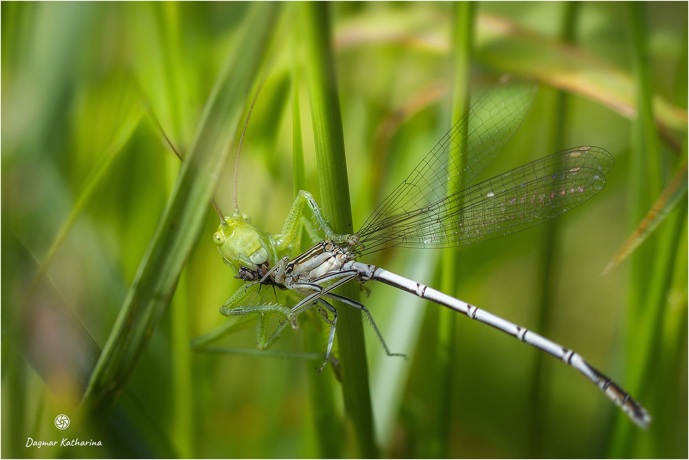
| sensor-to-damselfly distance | 4.1 cm |
